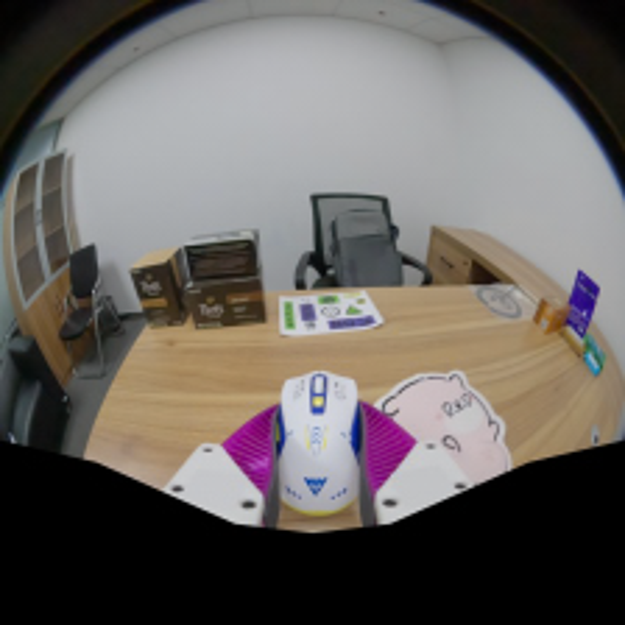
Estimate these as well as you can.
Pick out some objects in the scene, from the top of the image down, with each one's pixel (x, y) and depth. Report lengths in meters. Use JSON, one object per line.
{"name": "black chair", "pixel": [325, 207], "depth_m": 1.175}
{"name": "gray backpack", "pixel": [364, 252], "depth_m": 1.103}
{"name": "wooden cabinet", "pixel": [450, 260], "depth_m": 1.132}
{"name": "dark brown box", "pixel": [157, 280], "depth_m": 0.408}
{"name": "dark brown box", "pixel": [213, 302], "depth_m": 0.433}
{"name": "sticker sheet", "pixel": [514, 302], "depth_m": 0.538}
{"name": "sticker sheet", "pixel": [350, 311], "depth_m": 0.508}
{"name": "pink cartoon pig mat", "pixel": [439, 408], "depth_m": 0.293}

